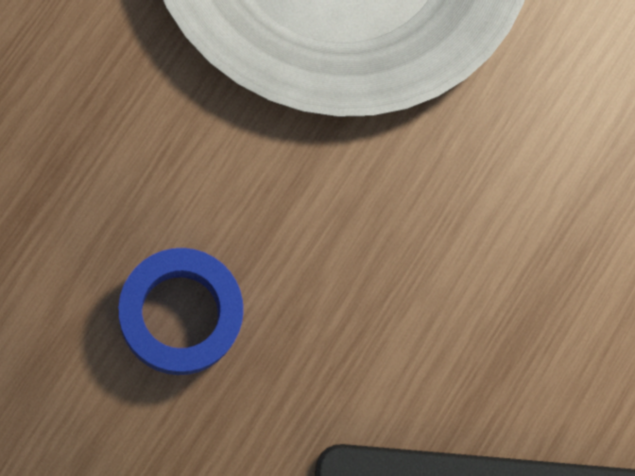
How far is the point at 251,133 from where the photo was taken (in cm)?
60.3

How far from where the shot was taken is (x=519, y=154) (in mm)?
617

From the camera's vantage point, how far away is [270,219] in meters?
0.597

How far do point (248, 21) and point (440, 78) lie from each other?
87mm

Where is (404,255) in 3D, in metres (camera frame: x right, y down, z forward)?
(0.038, 0.008, 0.602)

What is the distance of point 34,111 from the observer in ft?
1.944

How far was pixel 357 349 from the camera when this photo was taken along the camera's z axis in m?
0.592

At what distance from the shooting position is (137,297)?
1.853ft

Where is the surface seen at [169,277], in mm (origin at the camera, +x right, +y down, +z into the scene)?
(-62, 16, 582)

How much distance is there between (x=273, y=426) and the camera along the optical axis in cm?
58.1

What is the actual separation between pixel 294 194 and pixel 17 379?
140mm

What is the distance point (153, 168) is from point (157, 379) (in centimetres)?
9.0

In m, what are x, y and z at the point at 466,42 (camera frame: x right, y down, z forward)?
(0.065, -0.085, 0.607)

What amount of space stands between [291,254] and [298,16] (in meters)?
0.105

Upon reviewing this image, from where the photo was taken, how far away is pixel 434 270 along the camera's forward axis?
60.2 centimetres

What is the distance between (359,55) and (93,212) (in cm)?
13.4

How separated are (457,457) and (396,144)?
0.452 feet

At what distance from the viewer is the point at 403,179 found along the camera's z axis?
1.994 feet
